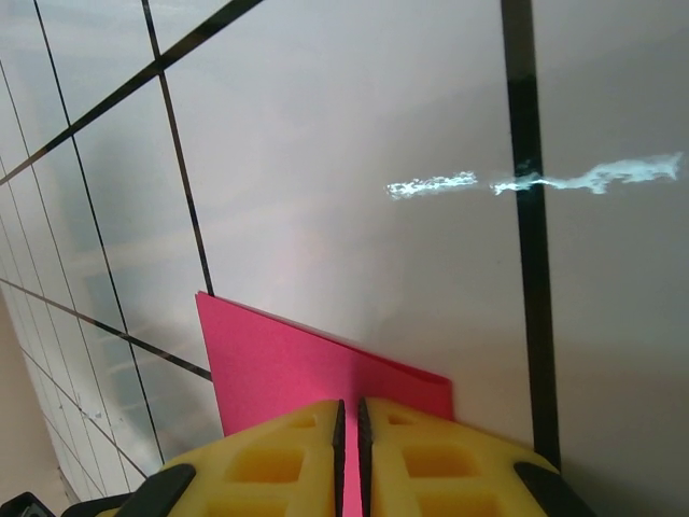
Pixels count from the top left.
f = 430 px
Prompt: Depth-wise, how much farther is the point at (95,21) than the red sheet at (292,361) in mm? Number only.
Response: 32

Prompt: Tell me how far into the scene the pale scuff at (538,178) sits, measured from the camera. Give it in mm. Number only.
Response: 57

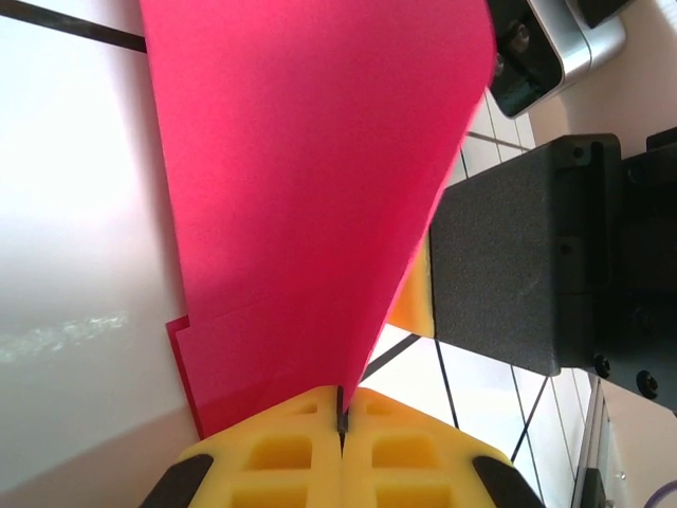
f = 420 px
Prompt: Tell me how far into the scene the paper at (307,191) sits, measured from the camera. Give it in mm. Number only.
Response: 111

